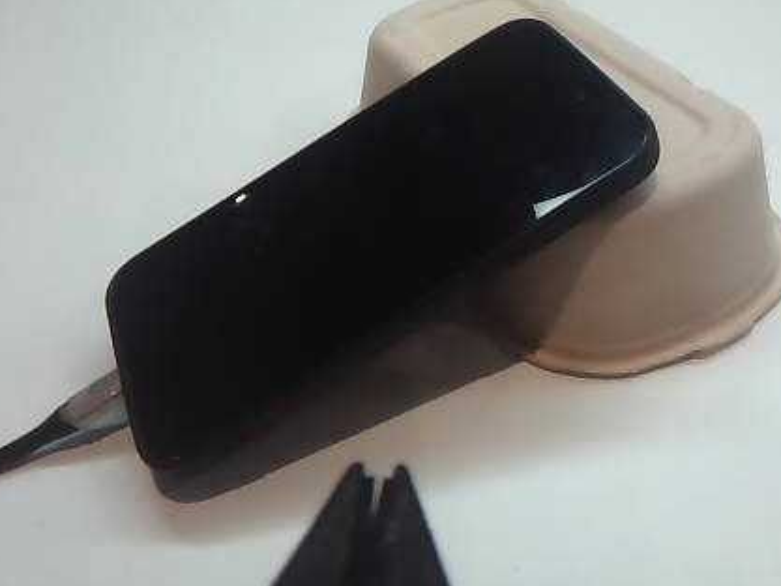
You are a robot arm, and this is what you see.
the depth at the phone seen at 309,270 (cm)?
23.9
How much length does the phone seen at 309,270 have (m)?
0.161
